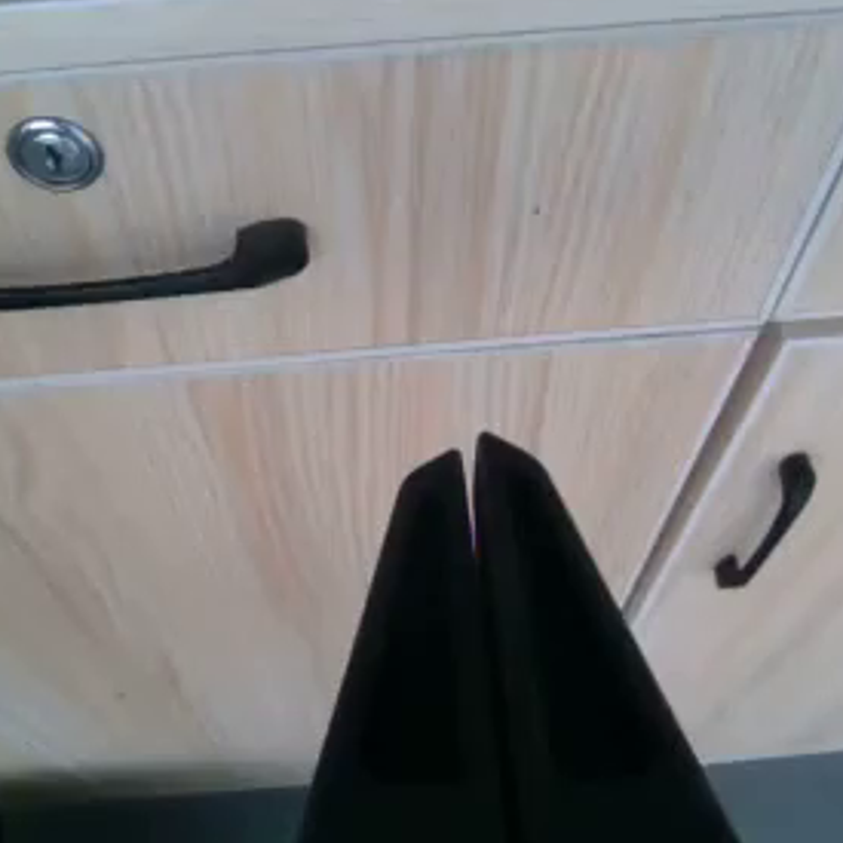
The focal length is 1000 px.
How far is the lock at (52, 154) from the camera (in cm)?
25.3
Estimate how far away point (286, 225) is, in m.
0.287
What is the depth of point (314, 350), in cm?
34.9
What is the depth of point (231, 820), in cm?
97.2
